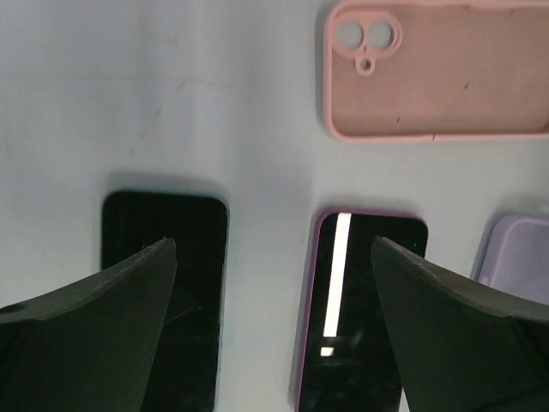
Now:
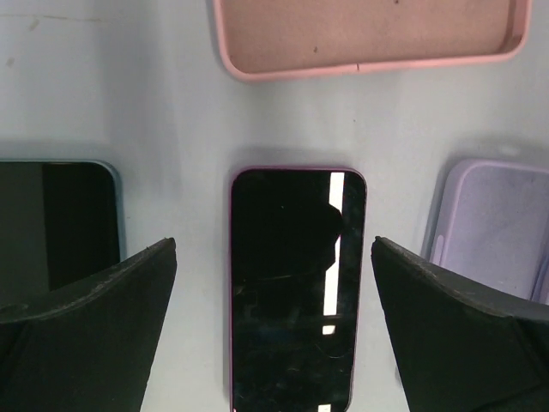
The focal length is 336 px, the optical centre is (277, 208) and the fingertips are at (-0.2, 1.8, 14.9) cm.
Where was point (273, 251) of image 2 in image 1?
[347, 280]
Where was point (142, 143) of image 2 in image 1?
[254, 185]
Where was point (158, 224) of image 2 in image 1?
[256, 251]
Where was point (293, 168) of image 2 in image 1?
[371, 213]
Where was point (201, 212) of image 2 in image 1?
[293, 243]
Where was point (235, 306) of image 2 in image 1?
[311, 324]
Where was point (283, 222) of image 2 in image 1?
[358, 256]
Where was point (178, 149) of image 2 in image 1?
[283, 192]
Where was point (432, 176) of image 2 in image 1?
[481, 227]
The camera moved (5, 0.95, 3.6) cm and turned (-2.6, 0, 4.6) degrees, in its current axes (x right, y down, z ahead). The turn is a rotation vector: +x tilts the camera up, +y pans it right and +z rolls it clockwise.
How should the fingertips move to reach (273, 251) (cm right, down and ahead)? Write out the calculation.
Same point in image 1: (347, 280)
Lens distortion: small
Without the rotation = (347, 280) rotated by (2.6, 0, -4.6) degrees = (351, 258)
Disparity in x = 351 - 273 = 78 px
Pixels from centre = 351 - 277 = 74 px
Depth = (focal length * move right - pixels from centre * move ahead) / disparity = (336 * 5 - 74 * 3.6) / 78 = (1680 - 266.4) / 78 = 1413.6 / 78 = 18.1 cm
Right of the camera = (x - centre x) * depth / focal length = (273 - 277) * 18.1 / 336 = -0.2 cm
Down from the camera = (y - centre y) * depth / focal length = (251 - 208) * 18.1 / 336 = 2.3 cm
Offset = (right, down, depth) - fingertips = (-0.2, 2.3, 18.1) - (-0.2, 1.8, 14.9) = (0.0, 0.5, 3.2) cm
If I closed now, would that point be between the fingertips? no
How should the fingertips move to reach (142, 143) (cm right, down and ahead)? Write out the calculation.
Same point in image 1: (254, 185)
Lens distortion: small
Without the rotation = (254, 185) rotated by (2.6, 0, -4.6) degrees = (252, 172)
Disparity in x = 252 - 142 = 110 px
Pixels from centre = 252 - 277 = -25 px
Depth = (focal length * move right - pixels from centre * move ahead) / disparity = (336 * 5 - (-25) * 3.6) / 110 = (1680 - (-90)) / 110 = 1770 / 110 = 16.1 cm
Right of the camera = (x - centre x) * depth / focal length = (142 - 277) * 16.1 / 336 = -6.5 cm
Down from the camera = (y - centre y) * depth / focal length = (143 - 208) * 16.1 / 336 = -3.1 cm
Offset = (right, down, depth) - fingertips = (-6.5, -3.1, 16.1) - (-0.2, 1.8, 14.9) = (-6.3, -4.9, 1.2) cm
If I closed now, would that point be between the fingertips? no
